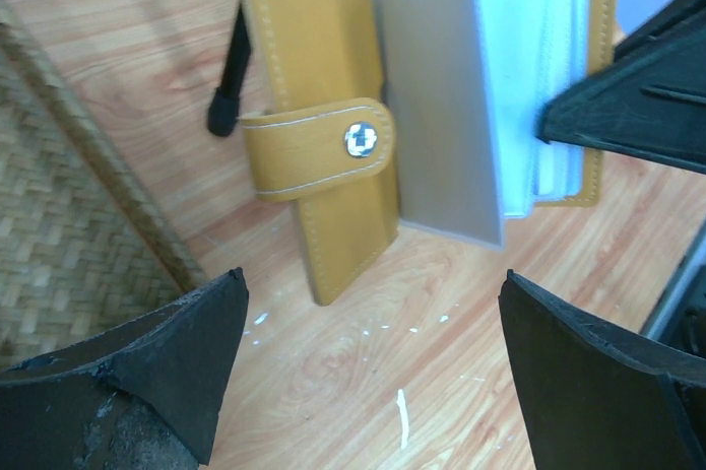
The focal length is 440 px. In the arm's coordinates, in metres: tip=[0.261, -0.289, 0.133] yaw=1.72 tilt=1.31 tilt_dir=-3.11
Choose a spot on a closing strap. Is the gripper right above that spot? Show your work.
Closing strap: at (320, 147)
Going straight down, the gripper lands at: (283, 333)
Error right in the image ≈ -0.033 m, after correcting for the viewing angle (in raw pixels, the point is right of the landing spot)
Error up in the image ≈ 0.023 m
Image right, in the arm's axes = (cos(yaw), sin(yaw)) = (cos(1.72), sin(1.72)) = (-0.149, 0.989)
Image up, in the arm's axes = (-sin(yaw), cos(yaw)) = (-0.989, -0.149)
Move = error right · image right + error up · image up = -0.033 · (-0.149, 0.989) + 0.023 · (-0.989, -0.149) = (-0.018, -0.036) m
Target = tip + move = (0.261, -0.289) + (-0.018, -0.036) = (0.243, -0.325) m
Length of the move = √((-0.018)² + (-0.036)²) = 0.040 m
Lined up (within 0.02 m)? 0.040 ≥ 0.02, so no
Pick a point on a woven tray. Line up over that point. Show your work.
Woven tray: at (66, 259)
Going straight down, the gripper lands at: (283, 333)
Error right in the image ≈ -0.112 m
Error up in the image ≈ 0.025 m
Image right, in the arm's axes = (cos(yaw), sin(yaw)) = (cos(1.72), sin(1.72)) = (-0.149, 0.989)
Image up, in the arm's axes = (-sin(yaw), cos(yaw)) = (-0.989, -0.149)
Move = error right · image right + error up · image up = -0.112 · (-0.149, 0.989) + 0.025 · (-0.989, -0.149) = (-0.008, -0.114) m
Target = tip + move = (0.261, -0.289) + (-0.008, -0.114) = (0.253, -0.403) m
Length of the move = √((-0.008)² + (-0.114)²) = 0.114 m
Lined up before the move (within 0.02 m)? 0.114 ≥ 0.02, so no
